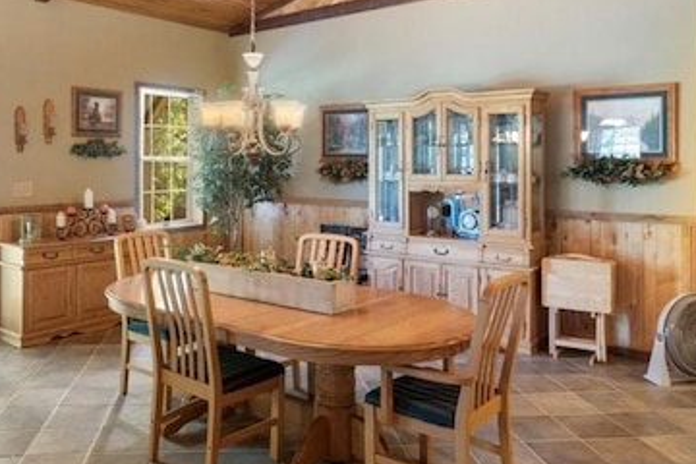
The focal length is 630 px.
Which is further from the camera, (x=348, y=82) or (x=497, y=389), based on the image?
(x=348, y=82)

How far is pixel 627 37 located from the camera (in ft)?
15.7

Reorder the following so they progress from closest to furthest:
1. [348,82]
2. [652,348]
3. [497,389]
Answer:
[497,389] < [652,348] < [348,82]

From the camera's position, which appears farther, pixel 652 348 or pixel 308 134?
pixel 308 134

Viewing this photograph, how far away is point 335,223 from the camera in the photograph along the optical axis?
6293 mm

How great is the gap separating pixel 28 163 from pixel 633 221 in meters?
4.83

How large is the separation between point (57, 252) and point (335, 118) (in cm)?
288

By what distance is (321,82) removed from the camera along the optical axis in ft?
20.5

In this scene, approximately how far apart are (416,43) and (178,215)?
304 cm

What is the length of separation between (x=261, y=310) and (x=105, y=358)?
2.15 meters

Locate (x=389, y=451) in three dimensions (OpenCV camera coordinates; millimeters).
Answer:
(189, 1080, 3267)

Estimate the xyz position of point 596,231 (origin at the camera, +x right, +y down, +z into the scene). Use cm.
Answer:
(185, -2, 505)

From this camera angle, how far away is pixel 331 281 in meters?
3.00

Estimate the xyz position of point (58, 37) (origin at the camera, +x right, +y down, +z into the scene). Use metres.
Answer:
(-2.57, -1.73, 5.25)

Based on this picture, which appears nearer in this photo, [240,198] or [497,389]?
[497,389]

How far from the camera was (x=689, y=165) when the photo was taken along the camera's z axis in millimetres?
4692

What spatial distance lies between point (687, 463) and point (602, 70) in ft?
9.21

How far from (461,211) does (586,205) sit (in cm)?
92

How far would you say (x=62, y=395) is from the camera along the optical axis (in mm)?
3828

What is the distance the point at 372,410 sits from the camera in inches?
109

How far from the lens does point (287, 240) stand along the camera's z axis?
6649 millimetres

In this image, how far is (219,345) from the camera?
131 inches

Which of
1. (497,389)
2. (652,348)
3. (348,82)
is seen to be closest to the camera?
(497,389)
